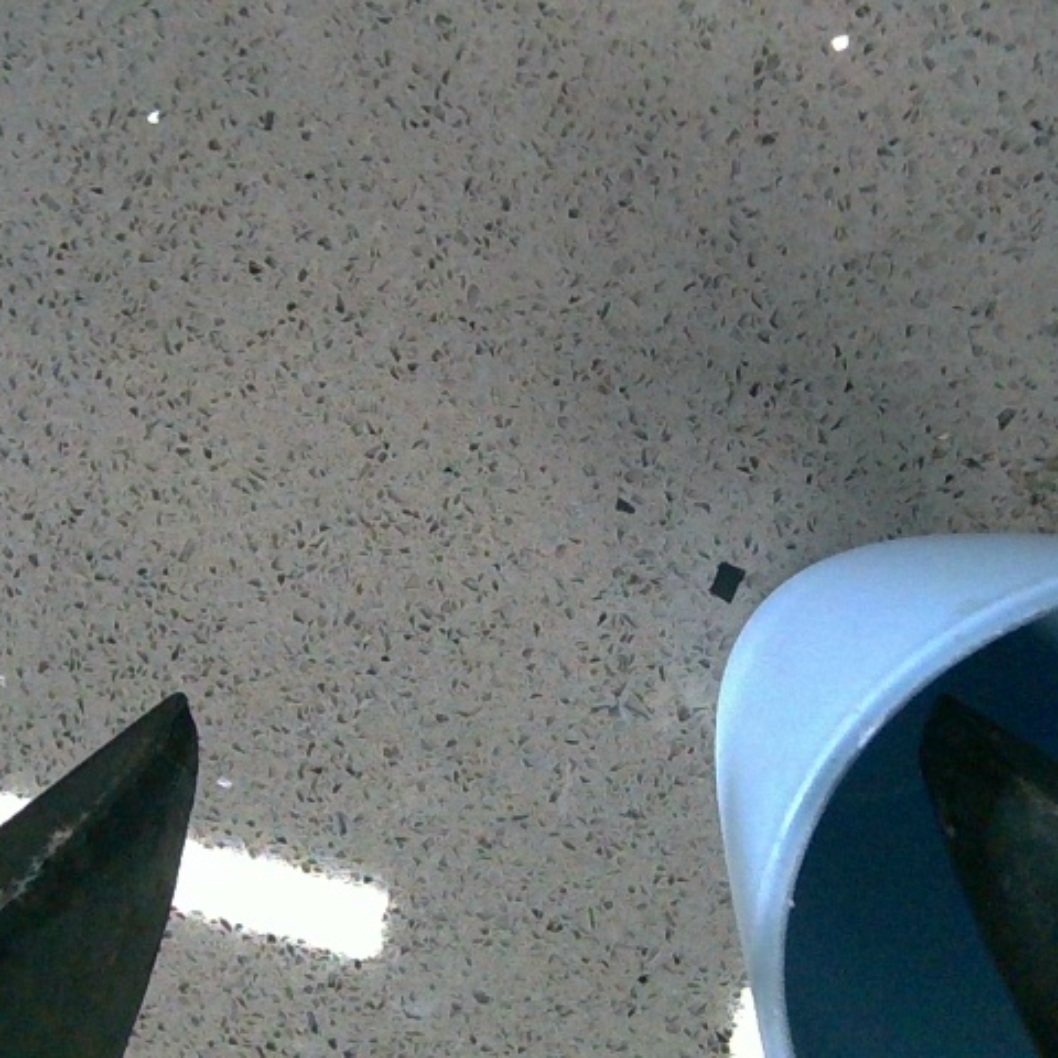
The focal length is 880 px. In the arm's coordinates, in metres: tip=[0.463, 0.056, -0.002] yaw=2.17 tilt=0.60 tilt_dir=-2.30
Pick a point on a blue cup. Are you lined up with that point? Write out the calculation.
Blue cup: at (801, 730)
Going straight down, the gripper lands at: (570, 667)
Offset right in the image ~ 0.026 m
Offset up in the image ~ 0.001 m
Image right, in the arm's axes = (cos(yaw), sin(yaw)) = (cos(2.17), sin(2.17)) = (-0.564, 0.826)
Image up, in the arm's axes = (-sin(yaw), cos(yaw)) = (-0.826, -0.564)
Move = offset right * image right + offset up * image up = 0.026 * (-0.564, 0.826) + 0.001 * (-0.826, -0.564) = (-0.015, 0.021) m
Target = tip + move = (0.463, 0.056) + (-0.015, 0.021) = (0.448, 0.077) m
Length of the move = sqrt((-0.015)**2 + 0.021**2) = 0.026 m
Lined up (within 0.02 m)? 0.026 >= 0.02, so no
